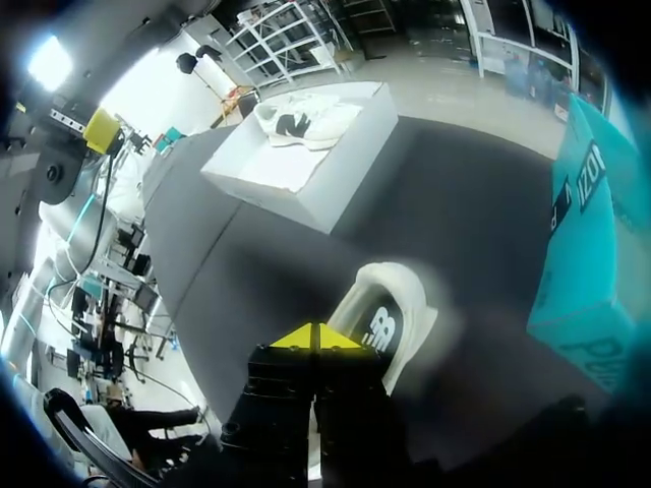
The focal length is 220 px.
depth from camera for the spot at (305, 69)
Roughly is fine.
That's 273 cm.
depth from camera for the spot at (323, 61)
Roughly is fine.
That's 229 cm.
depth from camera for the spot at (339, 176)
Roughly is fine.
That's 29 cm.
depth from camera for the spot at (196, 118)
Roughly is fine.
That's 322 cm.
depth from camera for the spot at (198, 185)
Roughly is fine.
That's 69 cm.
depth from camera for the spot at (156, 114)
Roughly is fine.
That's 256 cm.
